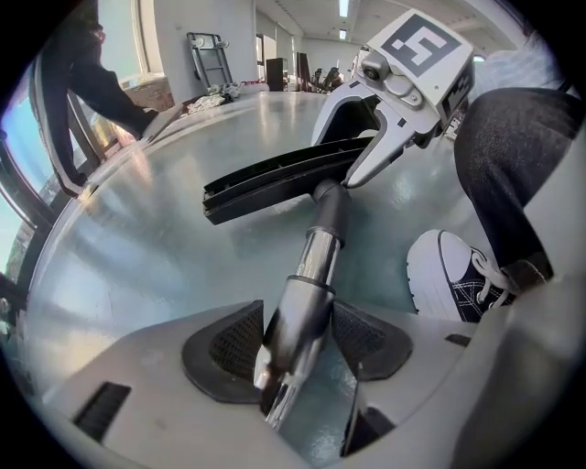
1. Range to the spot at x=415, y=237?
Roughly 16.6 centimeters from the viewpoint.
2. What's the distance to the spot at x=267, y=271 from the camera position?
Close to 13.8 centimeters.
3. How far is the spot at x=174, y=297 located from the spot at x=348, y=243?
Roughly 20.9 centimeters in a straight line.
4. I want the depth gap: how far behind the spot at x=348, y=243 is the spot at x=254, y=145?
Looks like 14.6 centimeters.
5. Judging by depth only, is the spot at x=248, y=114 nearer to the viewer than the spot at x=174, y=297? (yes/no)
No.
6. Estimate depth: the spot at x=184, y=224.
Approximately 16.8 centimeters.
